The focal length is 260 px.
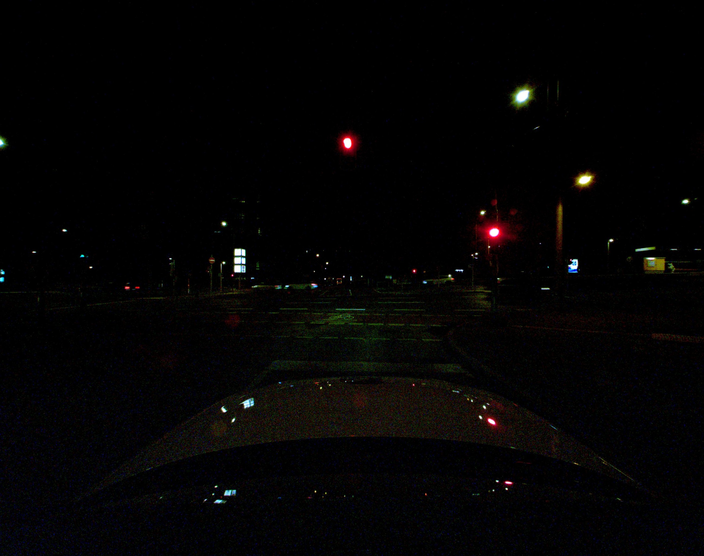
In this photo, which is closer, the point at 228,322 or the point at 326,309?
the point at 228,322

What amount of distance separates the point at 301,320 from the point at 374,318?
2.79 meters

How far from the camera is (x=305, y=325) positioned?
349 inches

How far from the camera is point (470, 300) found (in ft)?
55.6

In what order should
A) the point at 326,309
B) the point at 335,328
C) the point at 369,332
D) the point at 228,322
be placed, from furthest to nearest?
the point at 326,309
the point at 228,322
the point at 335,328
the point at 369,332

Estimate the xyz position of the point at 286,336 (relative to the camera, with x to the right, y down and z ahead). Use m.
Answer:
(-1.86, 1.57, 6.99)

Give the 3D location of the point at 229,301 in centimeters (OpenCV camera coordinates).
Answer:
(-1003, 193, 2077)

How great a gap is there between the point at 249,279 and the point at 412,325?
52157mm

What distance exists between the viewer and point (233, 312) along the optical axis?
41.1 feet

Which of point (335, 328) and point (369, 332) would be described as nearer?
point (369, 332)

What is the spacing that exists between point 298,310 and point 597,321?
36.8 ft

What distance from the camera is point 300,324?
894 centimetres

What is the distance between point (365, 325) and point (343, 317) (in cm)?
185

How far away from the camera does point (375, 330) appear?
7.92m

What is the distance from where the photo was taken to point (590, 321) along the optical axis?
8.26 m

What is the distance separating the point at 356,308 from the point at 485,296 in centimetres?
1061

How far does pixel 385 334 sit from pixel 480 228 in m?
48.0

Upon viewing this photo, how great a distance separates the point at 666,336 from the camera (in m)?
5.89

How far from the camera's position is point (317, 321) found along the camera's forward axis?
9.48 m

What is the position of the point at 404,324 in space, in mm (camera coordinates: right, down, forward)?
(1623, 1621, 9088)

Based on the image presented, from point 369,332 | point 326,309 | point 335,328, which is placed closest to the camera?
point 369,332

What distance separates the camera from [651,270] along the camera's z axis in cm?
3180
